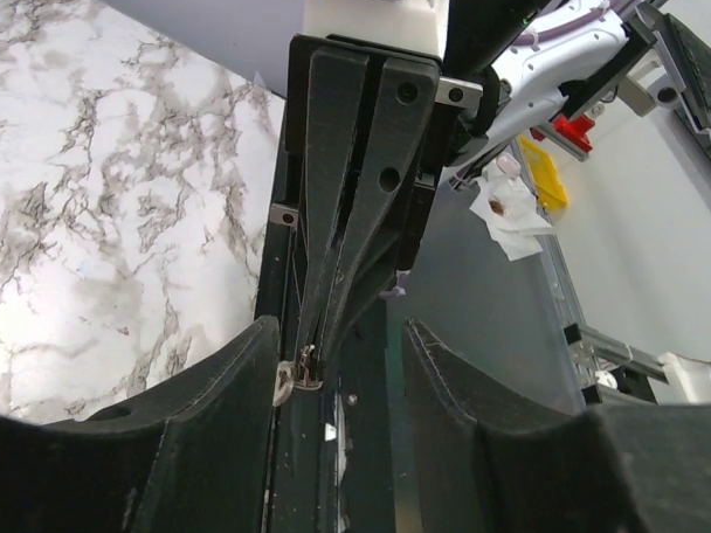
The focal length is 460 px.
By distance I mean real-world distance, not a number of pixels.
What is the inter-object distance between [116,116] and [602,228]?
2600 mm

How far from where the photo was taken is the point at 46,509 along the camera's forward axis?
0.044m

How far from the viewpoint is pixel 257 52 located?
0.661 m

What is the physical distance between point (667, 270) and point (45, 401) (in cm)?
248.6

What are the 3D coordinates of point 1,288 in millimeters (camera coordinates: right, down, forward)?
(-264, 16, 340)

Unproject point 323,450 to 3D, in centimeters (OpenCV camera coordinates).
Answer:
(-2.9, 16.9, 41.7)

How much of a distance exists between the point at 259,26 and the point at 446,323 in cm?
47.9

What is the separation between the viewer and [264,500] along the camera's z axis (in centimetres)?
36.7

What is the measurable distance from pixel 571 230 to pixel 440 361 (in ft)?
9.475

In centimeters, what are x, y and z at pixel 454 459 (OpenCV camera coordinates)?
(1.6, 3.0, 7.1)

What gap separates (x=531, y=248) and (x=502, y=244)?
92 millimetres

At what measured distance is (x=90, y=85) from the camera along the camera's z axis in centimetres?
48.4

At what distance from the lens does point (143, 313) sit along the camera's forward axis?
15.35 inches

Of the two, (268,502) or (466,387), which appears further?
(268,502)

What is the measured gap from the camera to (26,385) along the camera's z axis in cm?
31.8

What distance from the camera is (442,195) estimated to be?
2.558 ft

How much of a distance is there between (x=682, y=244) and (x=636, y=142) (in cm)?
72.6

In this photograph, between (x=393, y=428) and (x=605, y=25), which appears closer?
(x=605, y=25)

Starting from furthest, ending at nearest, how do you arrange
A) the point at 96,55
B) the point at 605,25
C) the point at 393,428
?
1. the point at 96,55
2. the point at 393,428
3. the point at 605,25

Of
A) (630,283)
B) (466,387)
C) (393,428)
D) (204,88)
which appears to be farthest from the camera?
(630,283)

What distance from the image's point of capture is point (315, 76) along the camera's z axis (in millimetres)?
171

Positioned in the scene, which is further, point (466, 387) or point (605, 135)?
point (605, 135)

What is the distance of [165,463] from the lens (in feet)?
0.206
